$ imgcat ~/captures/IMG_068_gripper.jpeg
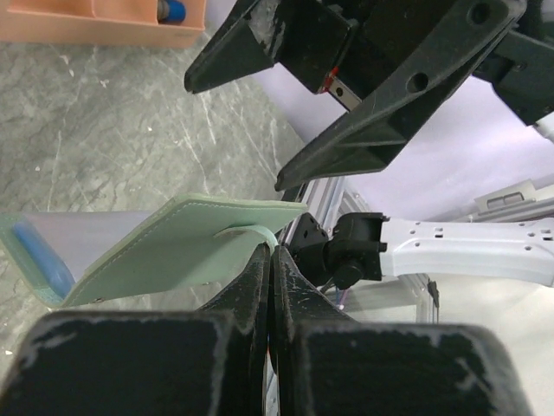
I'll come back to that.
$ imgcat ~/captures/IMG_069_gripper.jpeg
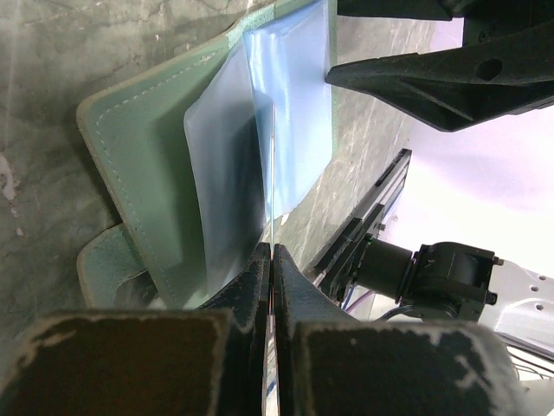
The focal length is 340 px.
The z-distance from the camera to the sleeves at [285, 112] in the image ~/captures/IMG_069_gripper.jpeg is 15.8 cm.
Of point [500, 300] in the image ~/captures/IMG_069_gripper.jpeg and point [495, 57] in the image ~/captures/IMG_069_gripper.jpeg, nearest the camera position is point [495, 57] in the image ~/captures/IMG_069_gripper.jpeg.
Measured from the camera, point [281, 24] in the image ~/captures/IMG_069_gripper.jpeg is 14.1 cm away.
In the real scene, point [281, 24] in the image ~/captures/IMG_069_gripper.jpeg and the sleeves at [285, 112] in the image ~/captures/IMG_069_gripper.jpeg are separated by 3.7 cm, point to point.
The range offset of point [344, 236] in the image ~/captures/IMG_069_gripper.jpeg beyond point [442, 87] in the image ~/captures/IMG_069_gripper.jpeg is 18.9 cm.
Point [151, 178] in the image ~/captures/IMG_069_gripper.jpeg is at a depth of 10.4 cm.
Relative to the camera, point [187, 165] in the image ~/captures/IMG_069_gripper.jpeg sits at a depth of 11.7 cm.
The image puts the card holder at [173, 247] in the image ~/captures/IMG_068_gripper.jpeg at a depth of 14.4 cm.
